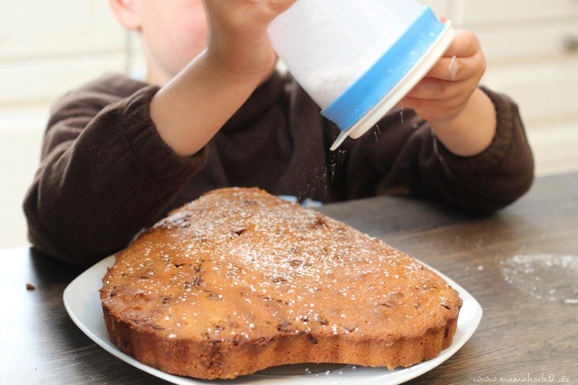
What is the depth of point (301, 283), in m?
0.541
